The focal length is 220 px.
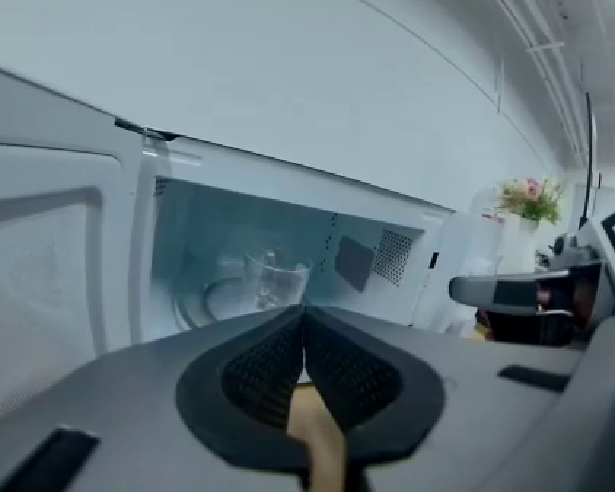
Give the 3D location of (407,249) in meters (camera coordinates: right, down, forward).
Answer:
(0.129, 0.008, 0.275)

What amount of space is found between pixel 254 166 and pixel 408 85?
142.3 centimetres

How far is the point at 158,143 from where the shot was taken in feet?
0.43

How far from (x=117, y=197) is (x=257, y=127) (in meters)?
0.89

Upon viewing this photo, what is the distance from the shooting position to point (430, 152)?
1.24 metres

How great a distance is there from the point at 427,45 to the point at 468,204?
4.096 ft

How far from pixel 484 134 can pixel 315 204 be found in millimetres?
2133

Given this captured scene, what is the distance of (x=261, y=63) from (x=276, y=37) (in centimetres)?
16.5

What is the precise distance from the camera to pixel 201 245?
419mm

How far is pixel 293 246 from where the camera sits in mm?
485

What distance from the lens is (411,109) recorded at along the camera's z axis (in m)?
1.09

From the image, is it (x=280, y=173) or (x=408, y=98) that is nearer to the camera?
(x=280, y=173)

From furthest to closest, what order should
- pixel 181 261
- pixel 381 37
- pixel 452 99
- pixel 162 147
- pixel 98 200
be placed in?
pixel 452 99
pixel 381 37
pixel 181 261
pixel 162 147
pixel 98 200

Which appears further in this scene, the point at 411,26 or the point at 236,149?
the point at 411,26

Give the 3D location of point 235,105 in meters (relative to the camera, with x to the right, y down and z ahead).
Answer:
(-0.312, -0.590, 0.781)

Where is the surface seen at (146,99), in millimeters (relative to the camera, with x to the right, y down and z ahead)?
(-671, -569, 642)

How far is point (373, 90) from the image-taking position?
975mm

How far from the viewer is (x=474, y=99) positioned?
128.4cm

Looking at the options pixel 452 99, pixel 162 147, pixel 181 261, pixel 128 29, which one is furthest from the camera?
pixel 452 99

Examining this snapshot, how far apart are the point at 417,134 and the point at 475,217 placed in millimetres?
1230

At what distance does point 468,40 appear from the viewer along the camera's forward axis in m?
1.11

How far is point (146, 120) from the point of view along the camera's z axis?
2.210 feet
